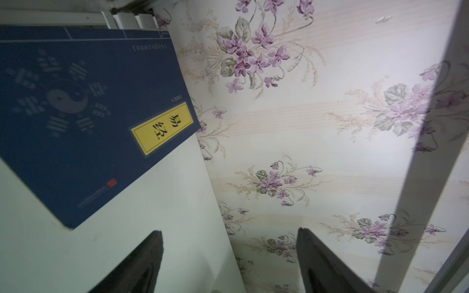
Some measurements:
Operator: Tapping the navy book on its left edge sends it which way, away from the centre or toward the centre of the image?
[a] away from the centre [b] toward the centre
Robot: b
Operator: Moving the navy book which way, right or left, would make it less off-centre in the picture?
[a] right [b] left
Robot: a
